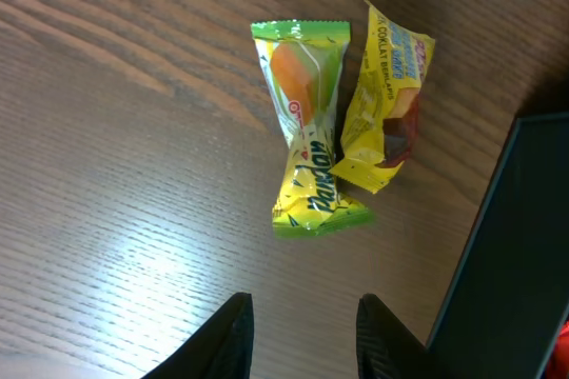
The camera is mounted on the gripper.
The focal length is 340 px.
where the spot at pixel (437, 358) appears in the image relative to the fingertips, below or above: below
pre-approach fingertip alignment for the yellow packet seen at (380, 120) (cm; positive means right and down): 4, -2
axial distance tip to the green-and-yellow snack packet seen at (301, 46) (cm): 14
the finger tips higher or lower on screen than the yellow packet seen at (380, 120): lower
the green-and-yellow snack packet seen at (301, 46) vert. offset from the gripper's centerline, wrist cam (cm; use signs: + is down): -6
